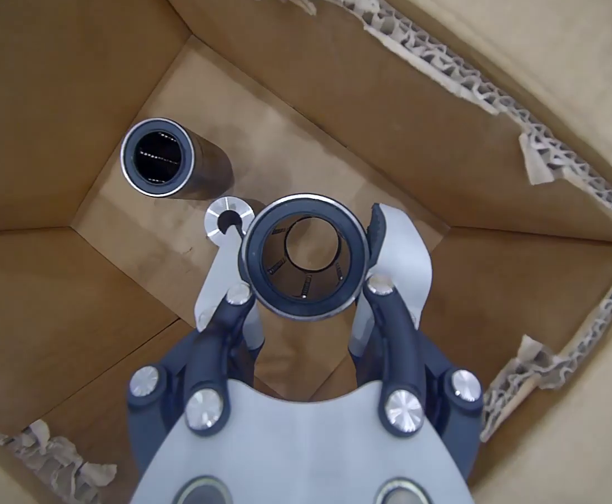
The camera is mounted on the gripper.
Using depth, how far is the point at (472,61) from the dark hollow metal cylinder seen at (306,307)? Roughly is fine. Roughly 10 centimetres in a straight line.
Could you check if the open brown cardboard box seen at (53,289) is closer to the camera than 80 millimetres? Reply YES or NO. NO
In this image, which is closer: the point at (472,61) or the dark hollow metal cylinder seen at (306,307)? The point at (472,61), by the look of it.
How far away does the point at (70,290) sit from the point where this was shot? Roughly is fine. About 20 centimetres.
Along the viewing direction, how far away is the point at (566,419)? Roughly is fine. I'd say 8 centimetres.
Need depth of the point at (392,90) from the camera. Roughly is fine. The camera is 10 centimetres from the point at (392,90).
